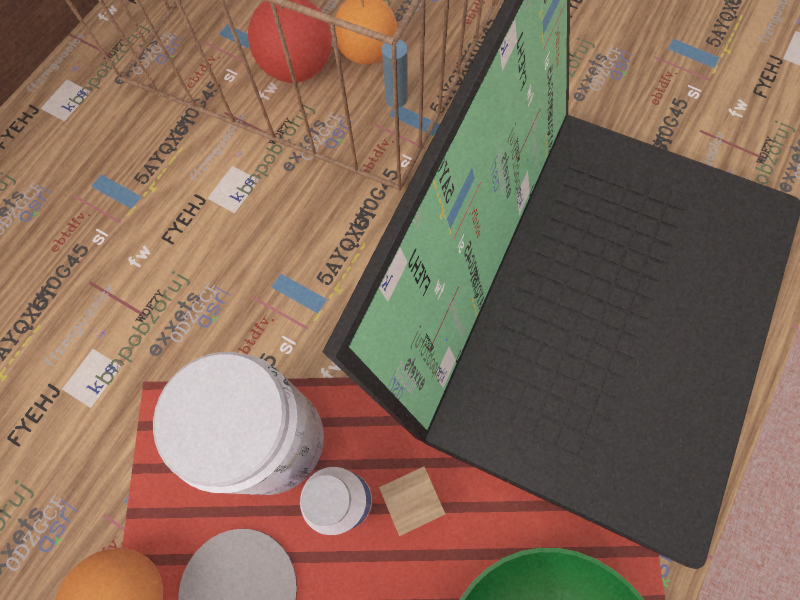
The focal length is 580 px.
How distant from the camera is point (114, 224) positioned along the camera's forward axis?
555mm

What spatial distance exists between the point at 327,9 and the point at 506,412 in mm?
470

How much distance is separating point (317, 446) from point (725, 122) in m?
0.501

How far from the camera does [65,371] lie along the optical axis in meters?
0.509

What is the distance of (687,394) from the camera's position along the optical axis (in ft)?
1.573

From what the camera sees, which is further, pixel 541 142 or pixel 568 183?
pixel 568 183

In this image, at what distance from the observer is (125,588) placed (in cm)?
39.8

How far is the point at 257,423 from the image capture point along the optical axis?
34.9cm

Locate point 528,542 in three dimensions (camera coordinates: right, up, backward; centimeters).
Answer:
(10.1, -19.0, -45.6)

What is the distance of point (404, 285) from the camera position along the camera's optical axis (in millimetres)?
334

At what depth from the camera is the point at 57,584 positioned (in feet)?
1.489

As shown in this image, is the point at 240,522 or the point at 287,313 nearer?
the point at 240,522

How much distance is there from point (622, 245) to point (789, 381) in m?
0.836

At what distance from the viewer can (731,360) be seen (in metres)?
0.488

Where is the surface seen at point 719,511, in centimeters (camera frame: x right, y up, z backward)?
(24.8, -16.4, -45.1)

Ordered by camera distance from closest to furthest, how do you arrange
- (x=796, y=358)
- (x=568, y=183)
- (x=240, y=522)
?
(x=240, y=522), (x=568, y=183), (x=796, y=358)

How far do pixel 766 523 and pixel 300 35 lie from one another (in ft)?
3.619
